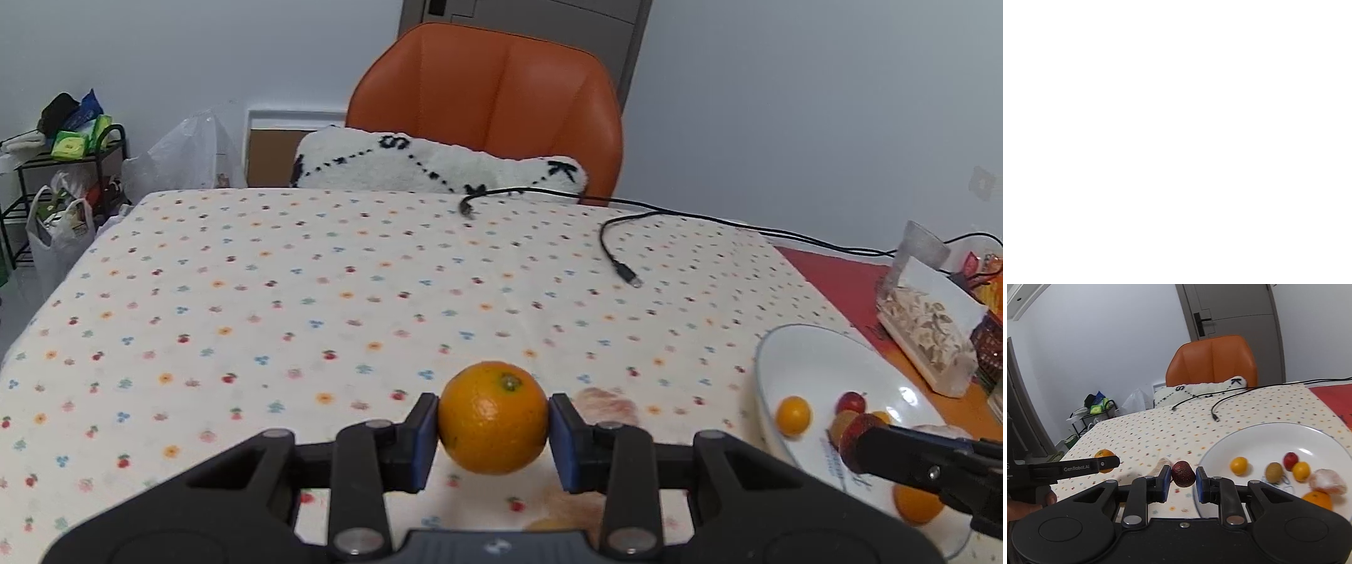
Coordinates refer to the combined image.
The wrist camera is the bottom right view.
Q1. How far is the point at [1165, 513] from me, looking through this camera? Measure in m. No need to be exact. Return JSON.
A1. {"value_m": 0.21}

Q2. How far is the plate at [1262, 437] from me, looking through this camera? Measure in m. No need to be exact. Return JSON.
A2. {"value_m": 0.25}

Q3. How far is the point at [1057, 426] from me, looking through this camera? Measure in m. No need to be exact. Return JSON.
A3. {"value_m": 2.29}

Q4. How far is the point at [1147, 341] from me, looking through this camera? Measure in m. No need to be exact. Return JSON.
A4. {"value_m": 1.58}

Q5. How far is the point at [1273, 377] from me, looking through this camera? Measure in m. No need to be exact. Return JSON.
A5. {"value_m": 1.56}

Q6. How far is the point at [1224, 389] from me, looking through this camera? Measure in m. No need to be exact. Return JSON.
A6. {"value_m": 0.74}

